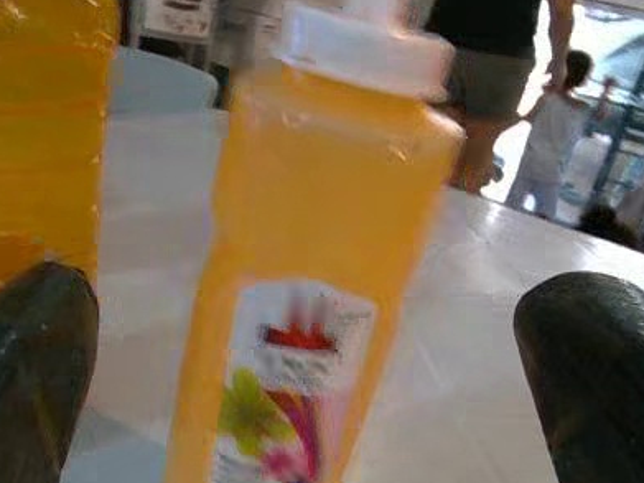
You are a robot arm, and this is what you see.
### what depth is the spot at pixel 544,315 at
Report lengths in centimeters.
9.6 centimeters

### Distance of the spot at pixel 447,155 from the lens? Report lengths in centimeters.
14.9 centimeters

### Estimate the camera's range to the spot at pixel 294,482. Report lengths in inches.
6.5 inches

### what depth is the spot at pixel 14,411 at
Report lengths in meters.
0.065 meters

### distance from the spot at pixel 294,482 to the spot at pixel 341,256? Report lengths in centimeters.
6.1 centimeters

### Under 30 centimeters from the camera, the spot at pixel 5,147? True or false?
true

